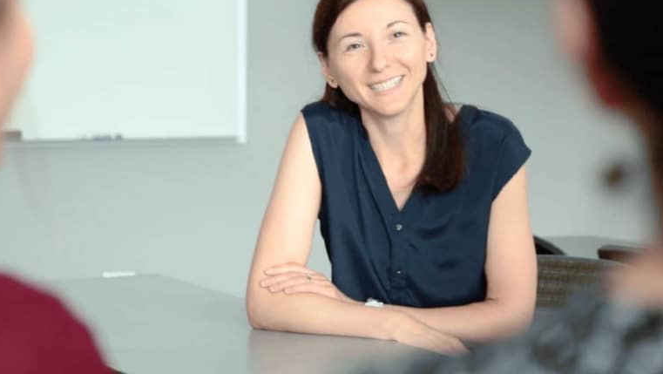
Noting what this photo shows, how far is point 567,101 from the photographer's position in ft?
17.0

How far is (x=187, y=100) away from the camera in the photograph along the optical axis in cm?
461

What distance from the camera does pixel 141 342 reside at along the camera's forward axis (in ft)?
7.29

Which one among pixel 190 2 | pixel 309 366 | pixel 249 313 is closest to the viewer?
pixel 309 366

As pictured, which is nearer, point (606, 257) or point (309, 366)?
point (309, 366)

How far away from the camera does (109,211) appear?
4581 millimetres

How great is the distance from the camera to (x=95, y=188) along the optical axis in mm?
4533

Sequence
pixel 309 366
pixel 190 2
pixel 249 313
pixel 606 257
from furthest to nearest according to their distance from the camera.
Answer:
pixel 190 2 → pixel 606 257 → pixel 249 313 → pixel 309 366

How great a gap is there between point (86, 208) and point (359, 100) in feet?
6.73

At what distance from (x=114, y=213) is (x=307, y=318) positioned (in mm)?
2405

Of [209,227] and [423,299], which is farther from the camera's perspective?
[209,227]

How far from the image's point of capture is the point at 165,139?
4.62 meters

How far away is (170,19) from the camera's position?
14.8 feet

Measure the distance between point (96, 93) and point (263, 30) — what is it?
821 mm

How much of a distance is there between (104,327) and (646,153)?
1846 mm

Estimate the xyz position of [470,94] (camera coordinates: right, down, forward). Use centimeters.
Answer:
(62, -41, 528)

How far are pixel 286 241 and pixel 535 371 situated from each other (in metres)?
1.92

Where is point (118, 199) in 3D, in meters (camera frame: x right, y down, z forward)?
(-0.83, 0.05, 4.60)

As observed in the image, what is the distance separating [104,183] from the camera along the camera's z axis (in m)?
4.55

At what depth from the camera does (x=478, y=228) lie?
2698 mm

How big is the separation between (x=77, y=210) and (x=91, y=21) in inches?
28.6

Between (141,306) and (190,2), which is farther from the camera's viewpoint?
(190,2)

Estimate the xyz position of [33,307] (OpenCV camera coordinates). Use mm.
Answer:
(-191, 77, 757)
